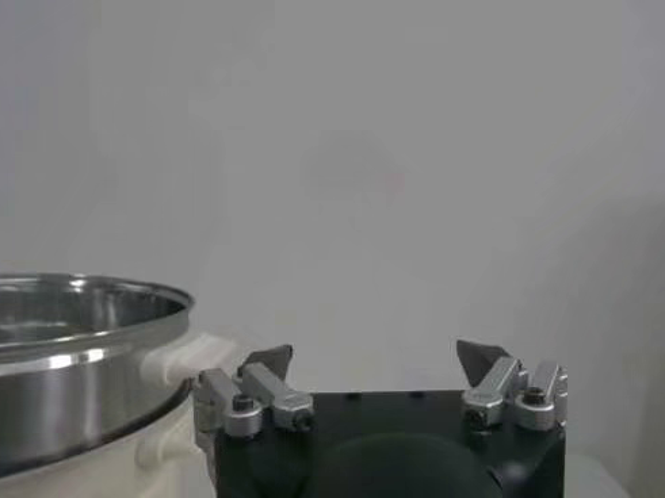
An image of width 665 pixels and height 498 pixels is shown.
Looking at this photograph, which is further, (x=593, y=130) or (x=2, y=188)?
(x=2, y=188)

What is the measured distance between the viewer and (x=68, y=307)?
0.51m

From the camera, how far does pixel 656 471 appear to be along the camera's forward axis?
62.0 centimetres

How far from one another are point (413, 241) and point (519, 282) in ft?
0.56

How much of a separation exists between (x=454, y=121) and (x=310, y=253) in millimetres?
292

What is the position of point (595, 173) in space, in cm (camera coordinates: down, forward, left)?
(-11.0, 62.3, -38.3)

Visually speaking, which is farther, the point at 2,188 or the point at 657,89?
the point at 2,188

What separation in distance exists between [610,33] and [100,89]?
2.496 ft

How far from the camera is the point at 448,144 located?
65.4cm

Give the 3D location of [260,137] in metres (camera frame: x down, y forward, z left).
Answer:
(-0.169, 0.690, 0.107)

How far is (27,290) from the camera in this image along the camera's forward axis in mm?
500

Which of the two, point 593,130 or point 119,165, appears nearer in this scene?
point 593,130

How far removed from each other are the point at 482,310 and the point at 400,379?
165mm

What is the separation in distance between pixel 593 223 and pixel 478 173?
184 millimetres

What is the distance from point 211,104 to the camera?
2.280ft

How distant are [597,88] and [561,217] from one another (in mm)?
191

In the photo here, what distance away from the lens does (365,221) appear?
678 mm

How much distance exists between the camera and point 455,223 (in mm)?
660

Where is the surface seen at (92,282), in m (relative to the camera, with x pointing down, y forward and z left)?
(0.038, 0.519, 0.268)

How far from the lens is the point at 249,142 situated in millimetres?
692

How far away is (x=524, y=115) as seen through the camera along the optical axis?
635mm
